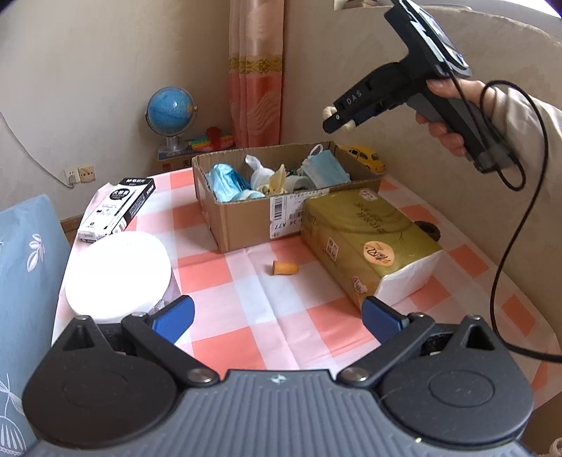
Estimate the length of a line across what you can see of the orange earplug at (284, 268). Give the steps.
True size ≈ 2.9 cm
Endpoints: (272, 267), (298, 271)
Size in the image = √((298 − 272)² + (271 − 267)²) = 26 px
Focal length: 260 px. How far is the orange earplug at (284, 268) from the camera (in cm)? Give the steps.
Depth = focal length × true size ÷ size in the image = 260 × 2.9 ÷ 26 = 29.0 cm
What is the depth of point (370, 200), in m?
0.291
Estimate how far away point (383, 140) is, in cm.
49.2
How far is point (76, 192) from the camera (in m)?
1.046
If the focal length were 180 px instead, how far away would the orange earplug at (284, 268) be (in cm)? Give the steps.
Depth = focal length × true size ÷ size in the image = 180 × 2.9 ÷ 26 = 20.1 cm
